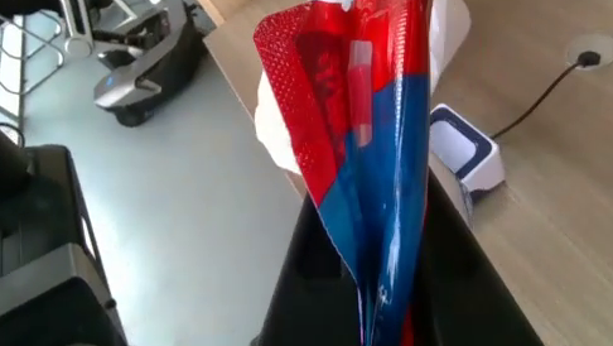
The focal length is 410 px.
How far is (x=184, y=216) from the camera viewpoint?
159.8cm

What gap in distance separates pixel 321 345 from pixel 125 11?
2696 millimetres

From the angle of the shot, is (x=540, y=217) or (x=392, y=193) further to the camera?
(x=540, y=217)

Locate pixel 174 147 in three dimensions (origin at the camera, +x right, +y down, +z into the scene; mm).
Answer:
(-569, -112, 1825)

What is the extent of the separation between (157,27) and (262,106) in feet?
5.435

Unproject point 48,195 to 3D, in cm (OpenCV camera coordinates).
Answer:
(-28.7, 2.5, 47.4)

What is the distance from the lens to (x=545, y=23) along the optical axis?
51.2 centimetres

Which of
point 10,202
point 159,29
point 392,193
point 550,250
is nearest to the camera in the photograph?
point 392,193

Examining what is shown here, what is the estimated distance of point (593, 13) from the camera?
1.593 feet

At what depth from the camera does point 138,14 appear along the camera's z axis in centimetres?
234.7

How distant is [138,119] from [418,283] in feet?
6.639

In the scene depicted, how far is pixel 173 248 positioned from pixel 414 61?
1588 mm

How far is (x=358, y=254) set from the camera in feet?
0.256

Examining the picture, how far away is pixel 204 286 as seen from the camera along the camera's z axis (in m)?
1.410

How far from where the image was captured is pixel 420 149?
0.234ft

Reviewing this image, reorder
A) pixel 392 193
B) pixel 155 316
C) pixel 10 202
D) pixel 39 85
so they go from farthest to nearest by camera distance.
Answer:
pixel 39 85 → pixel 155 316 → pixel 10 202 → pixel 392 193

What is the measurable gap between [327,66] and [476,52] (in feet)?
1.750

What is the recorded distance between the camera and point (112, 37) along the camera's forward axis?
6.125 feet

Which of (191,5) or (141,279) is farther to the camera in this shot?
(191,5)

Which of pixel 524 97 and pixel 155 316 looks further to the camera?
pixel 155 316

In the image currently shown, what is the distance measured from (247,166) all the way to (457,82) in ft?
3.799

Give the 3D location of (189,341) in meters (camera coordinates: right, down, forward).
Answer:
(-0.371, 0.540, 1.329)

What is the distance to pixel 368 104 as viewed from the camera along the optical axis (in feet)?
0.254
